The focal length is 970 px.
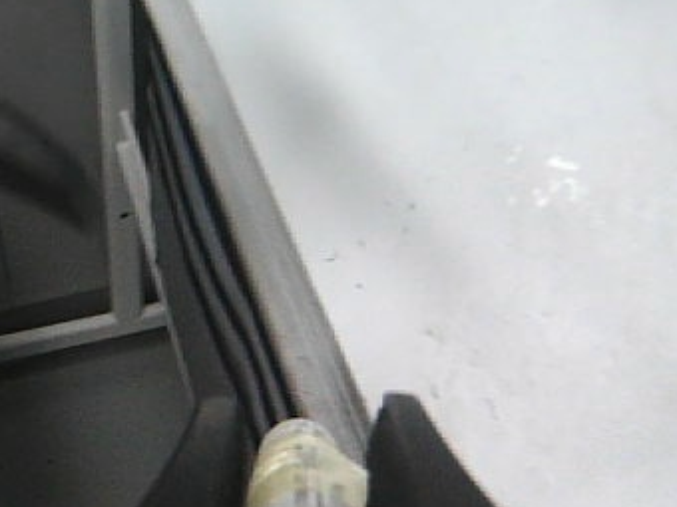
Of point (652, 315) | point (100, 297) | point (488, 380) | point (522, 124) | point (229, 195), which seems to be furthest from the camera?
point (100, 297)

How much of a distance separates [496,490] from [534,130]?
102mm

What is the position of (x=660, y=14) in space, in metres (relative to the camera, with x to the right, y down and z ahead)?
(0.088, -0.066, 0.269)

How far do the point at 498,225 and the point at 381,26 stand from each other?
0.319 feet

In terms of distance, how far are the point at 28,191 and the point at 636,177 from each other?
170 mm

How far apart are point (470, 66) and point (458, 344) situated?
9.1 cm

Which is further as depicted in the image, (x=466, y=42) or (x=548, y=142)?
(x=466, y=42)

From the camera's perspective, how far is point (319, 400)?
0.957 ft

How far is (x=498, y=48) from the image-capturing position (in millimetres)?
302

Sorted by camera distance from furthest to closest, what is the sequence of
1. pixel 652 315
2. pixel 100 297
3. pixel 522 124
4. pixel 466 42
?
pixel 100 297 → pixel 466 42 → pixel 522 124 → pixel 652 315

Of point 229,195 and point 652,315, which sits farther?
point 229,195

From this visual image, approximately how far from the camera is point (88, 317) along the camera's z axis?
1.366m

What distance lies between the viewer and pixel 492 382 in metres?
0.264

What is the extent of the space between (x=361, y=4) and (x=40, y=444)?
1083mm

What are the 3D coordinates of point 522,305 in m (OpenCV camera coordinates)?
(0.050, 0.014, 0.266)

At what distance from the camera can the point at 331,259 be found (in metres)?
0.316

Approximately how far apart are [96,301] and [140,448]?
21.5cm

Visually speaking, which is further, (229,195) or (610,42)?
(229,195)

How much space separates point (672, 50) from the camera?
10.36 inches

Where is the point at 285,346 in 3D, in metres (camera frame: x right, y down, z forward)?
(-0.017, 0.029, 0.307)

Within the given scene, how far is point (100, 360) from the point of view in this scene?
1370mm

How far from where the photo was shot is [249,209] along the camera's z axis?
1.119ft

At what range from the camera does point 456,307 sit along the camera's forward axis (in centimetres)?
28.0
